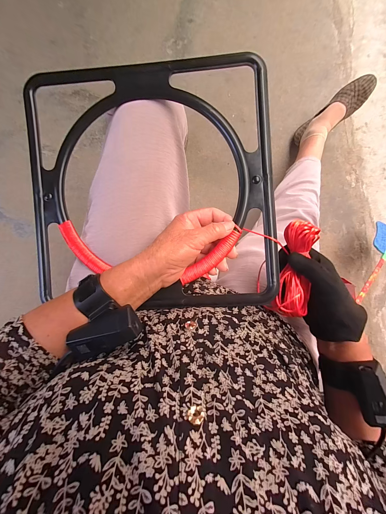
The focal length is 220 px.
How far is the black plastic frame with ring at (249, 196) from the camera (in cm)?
29.8
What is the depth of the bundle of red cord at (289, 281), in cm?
28.7
